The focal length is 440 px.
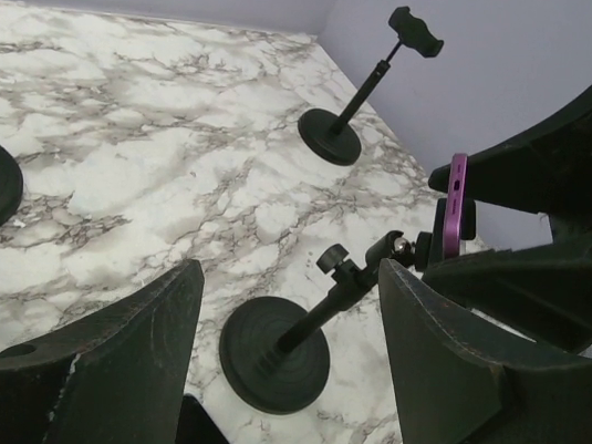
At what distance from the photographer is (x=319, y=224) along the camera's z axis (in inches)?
22.21

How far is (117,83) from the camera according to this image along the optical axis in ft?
1.749

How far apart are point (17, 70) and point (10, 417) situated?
0.524m

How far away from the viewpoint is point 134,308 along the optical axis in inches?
3.98

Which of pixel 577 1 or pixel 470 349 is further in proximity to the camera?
pixel 577 1

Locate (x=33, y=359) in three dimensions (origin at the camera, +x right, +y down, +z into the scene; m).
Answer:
(-0.041, 0.021, 0.069)

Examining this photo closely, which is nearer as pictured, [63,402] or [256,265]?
[63,402]

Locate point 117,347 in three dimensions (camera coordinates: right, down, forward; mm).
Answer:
(-35, 24, 85)

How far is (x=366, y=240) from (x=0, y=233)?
412mm

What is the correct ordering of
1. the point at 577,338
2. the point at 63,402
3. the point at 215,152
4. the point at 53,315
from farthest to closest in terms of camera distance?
the point at 215,152 > the point at 53,315 > the point at 577,338 > the point at 63,402

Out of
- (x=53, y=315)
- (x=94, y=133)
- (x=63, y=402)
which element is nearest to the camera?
(x=63, y=402)

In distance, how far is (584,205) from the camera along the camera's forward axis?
233mm

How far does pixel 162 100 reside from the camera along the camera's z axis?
0.553 m

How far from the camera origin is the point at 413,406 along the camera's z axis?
0.333ft

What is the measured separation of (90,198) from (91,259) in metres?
0.067

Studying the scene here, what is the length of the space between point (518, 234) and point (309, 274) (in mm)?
436

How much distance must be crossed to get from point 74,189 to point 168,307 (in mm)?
356

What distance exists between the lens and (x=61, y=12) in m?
0.558

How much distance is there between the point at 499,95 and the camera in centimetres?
70.8

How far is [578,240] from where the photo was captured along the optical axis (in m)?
0.178

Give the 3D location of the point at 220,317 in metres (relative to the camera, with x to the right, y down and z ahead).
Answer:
(-0.071, 0.090, 0.417)

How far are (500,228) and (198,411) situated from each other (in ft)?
2.006

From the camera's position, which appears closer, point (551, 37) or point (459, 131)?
point (551, 37)
